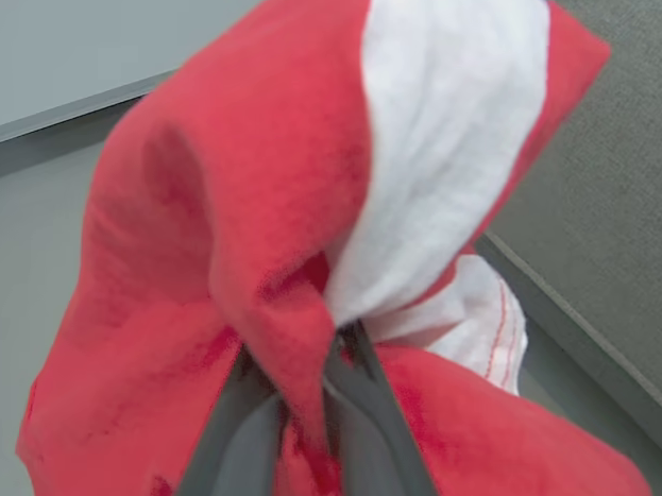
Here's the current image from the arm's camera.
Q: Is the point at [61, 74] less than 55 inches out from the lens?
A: yes
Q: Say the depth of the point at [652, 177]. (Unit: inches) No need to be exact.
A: 13 inches
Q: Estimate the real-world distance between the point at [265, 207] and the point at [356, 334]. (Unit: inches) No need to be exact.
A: 1 inch
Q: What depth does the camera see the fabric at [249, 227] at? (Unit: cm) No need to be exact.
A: 7 centimetres
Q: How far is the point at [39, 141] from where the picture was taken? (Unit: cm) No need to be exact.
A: 67 centimetres
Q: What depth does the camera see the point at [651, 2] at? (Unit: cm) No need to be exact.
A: 31 centimetres
